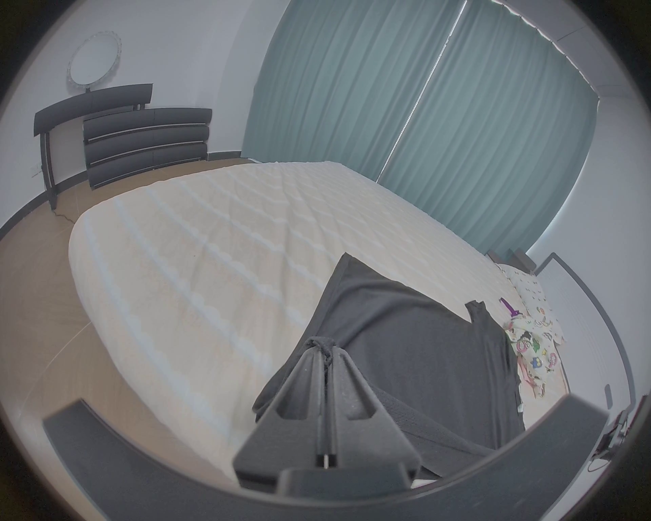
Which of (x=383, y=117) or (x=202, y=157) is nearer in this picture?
(x=383, y=117)

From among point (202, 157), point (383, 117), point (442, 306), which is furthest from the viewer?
point (202, 157)

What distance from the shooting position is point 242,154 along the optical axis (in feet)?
6.305

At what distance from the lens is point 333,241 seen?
0.389 m

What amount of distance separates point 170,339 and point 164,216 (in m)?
0.240

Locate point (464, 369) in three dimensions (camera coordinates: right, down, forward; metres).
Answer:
(0.262, 0.205, 0.242)

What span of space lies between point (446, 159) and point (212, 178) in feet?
5.397

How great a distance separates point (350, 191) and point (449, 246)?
574mm

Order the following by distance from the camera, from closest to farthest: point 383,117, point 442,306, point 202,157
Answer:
point 442,306 < point 383,117 < point 202,157

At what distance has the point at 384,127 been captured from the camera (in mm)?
1240

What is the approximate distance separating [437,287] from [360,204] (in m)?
0.405

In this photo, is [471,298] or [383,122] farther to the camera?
[383,122]

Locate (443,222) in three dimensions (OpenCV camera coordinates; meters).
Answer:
(1.107, -0.351, 1.421)

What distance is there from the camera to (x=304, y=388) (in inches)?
2.40

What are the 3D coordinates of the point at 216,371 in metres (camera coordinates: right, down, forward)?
(-0.109, 0.112, 0.143)

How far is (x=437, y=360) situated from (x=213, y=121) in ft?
7.621

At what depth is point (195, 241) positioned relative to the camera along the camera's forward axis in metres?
0.247

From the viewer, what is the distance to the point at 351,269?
322 millimetres

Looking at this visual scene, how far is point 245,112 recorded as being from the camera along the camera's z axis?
1.531 m

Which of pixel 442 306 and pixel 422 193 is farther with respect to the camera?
pixel 422 193

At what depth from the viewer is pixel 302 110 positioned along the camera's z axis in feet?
4.623

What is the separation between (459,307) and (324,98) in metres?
1.897

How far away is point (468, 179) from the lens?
115.4 cm
